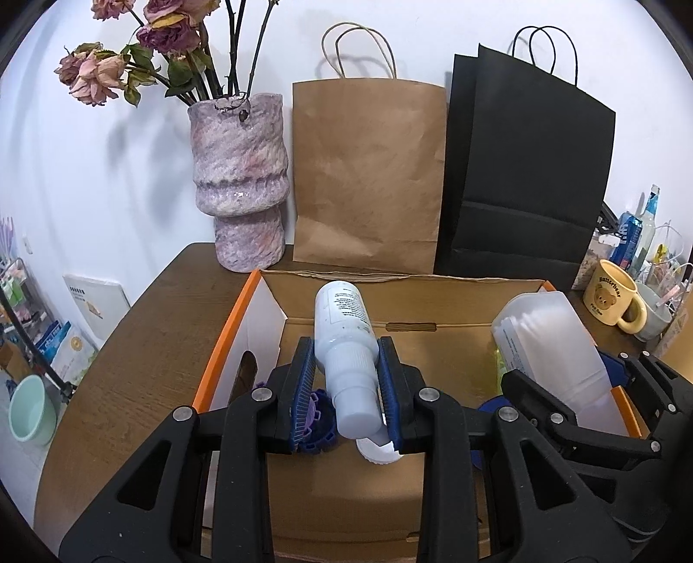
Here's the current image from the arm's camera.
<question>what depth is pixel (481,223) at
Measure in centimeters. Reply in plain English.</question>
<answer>It's roughly 29.6 cm from the lens.</answer>
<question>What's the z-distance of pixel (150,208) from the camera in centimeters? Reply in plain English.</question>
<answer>Looks like 42.7 cm.</answer>
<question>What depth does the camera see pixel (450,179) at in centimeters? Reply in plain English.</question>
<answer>Maybe 30.8 cm.</answer>
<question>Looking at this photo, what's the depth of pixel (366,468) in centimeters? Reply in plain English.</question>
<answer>Maybe 15.8 cm.</answer>
